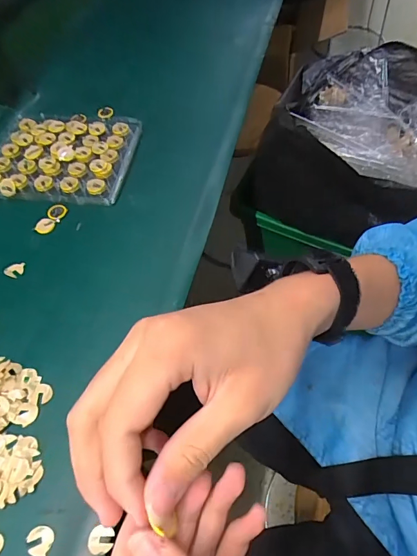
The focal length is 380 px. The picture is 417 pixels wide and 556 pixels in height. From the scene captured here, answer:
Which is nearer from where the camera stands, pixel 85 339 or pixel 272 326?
pixel 272 326

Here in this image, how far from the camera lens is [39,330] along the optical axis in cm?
35.6

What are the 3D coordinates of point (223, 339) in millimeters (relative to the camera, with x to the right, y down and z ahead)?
(8, 30, 183)

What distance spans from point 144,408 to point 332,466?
1.046 ft

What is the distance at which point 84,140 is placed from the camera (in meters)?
0.47

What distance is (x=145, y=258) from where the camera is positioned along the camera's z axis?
1.294ft

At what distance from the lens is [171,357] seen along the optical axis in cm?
17.1

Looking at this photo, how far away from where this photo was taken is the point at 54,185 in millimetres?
436

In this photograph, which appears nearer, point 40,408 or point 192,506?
point 192,506

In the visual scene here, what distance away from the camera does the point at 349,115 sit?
2.154ft

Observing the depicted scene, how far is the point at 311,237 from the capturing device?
1.901 feet

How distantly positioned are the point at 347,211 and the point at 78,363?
1.250 ft

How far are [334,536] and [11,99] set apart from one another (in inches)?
25.99

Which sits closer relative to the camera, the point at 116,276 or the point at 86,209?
the point at 116,276

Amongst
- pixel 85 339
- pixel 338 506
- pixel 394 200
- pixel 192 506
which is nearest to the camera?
pixel 192 506

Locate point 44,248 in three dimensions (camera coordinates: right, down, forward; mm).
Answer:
(-171, -30, 406)

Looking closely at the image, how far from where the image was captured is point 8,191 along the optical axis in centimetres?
43.7

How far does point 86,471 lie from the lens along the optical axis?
179 mm

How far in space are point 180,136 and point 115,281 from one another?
78.3 centimetres

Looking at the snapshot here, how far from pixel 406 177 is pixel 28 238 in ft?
1.97

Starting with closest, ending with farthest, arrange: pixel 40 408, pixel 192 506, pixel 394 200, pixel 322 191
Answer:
pixel 192 506, pixel 40 408, pixel 394 200, pixel 322 191

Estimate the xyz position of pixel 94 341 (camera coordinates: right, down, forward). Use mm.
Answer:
(-103, 58, 347)

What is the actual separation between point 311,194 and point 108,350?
33.9 cm
